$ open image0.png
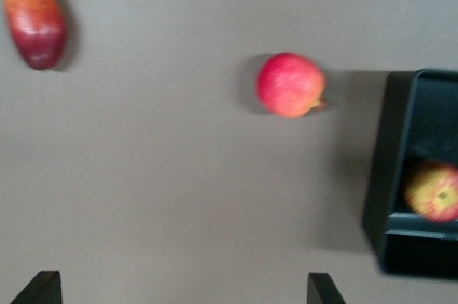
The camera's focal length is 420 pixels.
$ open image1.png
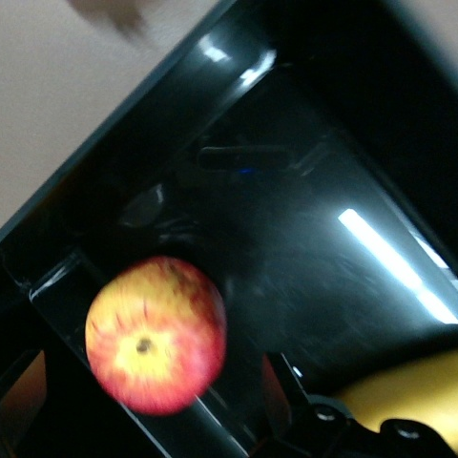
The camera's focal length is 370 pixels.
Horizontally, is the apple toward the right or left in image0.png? right
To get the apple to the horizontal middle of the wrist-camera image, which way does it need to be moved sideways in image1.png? right
